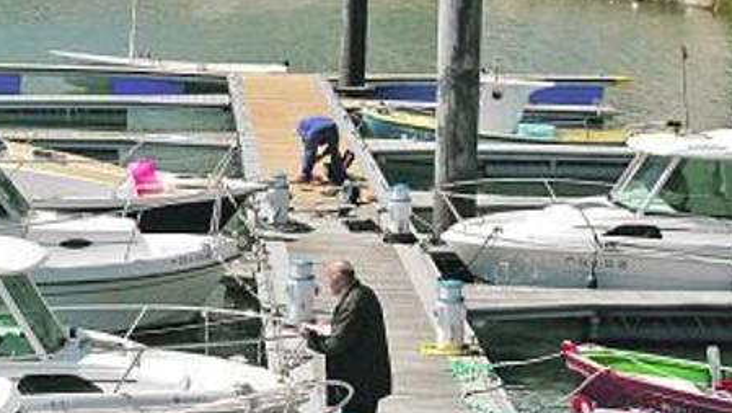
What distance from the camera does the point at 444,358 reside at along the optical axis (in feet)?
64.4

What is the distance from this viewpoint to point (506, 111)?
33627mm

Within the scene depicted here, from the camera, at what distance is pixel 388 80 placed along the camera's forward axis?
37319 millimetres

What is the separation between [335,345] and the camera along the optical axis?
15.6 m

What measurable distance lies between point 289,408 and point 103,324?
5799 mm

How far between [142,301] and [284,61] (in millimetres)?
24707

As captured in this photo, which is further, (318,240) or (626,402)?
(318,240)

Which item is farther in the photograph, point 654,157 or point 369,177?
point 369,177

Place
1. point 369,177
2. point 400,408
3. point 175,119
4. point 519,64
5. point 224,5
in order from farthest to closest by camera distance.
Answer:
point 224,5
point 519,64
point 175,119
point 369,177
point 400,408

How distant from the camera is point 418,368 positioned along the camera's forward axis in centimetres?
1930

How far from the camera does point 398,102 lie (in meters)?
35.8

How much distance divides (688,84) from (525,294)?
2213 centimetres

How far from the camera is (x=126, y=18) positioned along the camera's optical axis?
5329cm

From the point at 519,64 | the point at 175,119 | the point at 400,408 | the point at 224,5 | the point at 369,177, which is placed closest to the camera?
the point at 400,408

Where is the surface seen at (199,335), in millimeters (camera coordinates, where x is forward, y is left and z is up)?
(23168, 1687, -1308)

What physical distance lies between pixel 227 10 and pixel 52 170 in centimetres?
3140

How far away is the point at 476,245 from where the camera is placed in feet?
78.0

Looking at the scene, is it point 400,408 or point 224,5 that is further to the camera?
point 224,5

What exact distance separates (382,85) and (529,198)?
29.3ft

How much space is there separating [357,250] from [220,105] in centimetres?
1178

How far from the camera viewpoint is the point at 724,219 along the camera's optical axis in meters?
23.8

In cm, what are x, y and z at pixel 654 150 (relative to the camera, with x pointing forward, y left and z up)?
(2326, -290, 56)

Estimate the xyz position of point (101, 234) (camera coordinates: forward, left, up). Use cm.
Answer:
(2274, 264, -28)
